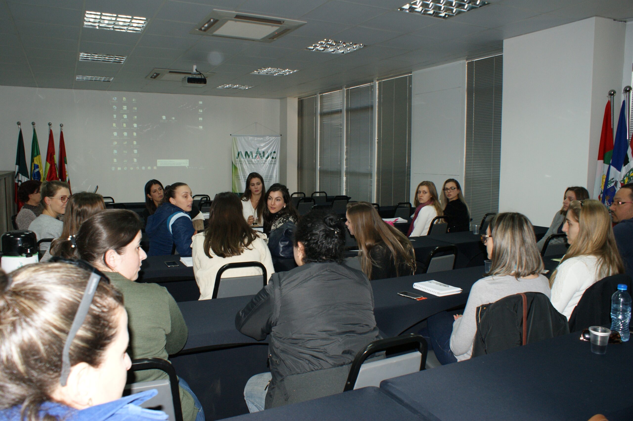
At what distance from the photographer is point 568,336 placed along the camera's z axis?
181cm

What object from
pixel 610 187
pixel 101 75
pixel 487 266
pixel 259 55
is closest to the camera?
pixel 487 266

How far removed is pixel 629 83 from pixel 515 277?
4.16 metres

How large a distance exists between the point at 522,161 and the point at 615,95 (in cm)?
117

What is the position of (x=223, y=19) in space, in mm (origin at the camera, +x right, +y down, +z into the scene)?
(-994, -2031, 4590)

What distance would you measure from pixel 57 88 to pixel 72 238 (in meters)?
8.68

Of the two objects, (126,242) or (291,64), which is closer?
(126,242)

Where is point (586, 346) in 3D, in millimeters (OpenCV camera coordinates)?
(1069, 539, 1707)

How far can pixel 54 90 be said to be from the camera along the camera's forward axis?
9117mm

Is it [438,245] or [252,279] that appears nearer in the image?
[252,279]

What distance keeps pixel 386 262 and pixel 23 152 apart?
27.5ft

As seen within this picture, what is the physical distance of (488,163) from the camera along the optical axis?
21.1 feet

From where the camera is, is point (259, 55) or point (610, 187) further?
point (259, 55)

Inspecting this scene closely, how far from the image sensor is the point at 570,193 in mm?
4355

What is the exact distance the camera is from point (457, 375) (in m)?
1.44

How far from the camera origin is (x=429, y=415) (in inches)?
46.7

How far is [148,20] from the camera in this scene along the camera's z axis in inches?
184

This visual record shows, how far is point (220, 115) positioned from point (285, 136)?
5.62 ft

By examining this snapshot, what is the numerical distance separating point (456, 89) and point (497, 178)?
1.56 m

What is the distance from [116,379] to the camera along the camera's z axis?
738 millimetres

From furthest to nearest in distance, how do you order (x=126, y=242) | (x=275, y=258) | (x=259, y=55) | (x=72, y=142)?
(x=72, y=142) > (x=259, y=55) > (x=275, y=258) > (x=126, y=242)

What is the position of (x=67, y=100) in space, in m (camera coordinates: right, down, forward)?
(-5.34, -2.36, 9.23)

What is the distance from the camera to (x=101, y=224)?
5.26 ft
